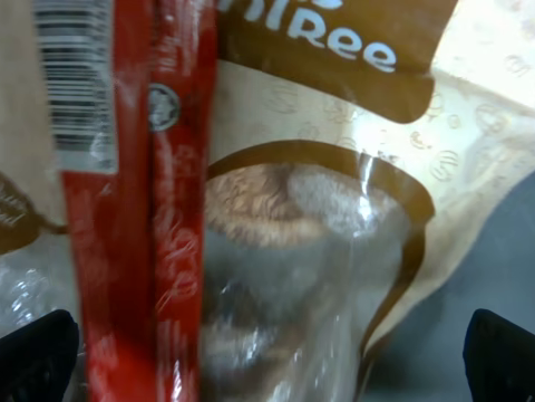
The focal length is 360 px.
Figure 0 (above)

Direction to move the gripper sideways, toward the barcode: left.
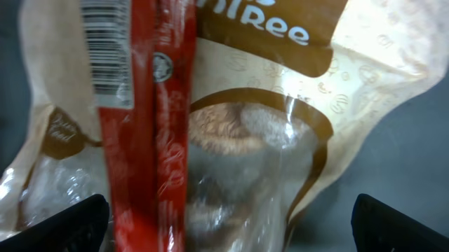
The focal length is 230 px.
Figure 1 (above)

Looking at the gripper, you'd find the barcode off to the left in this shot.
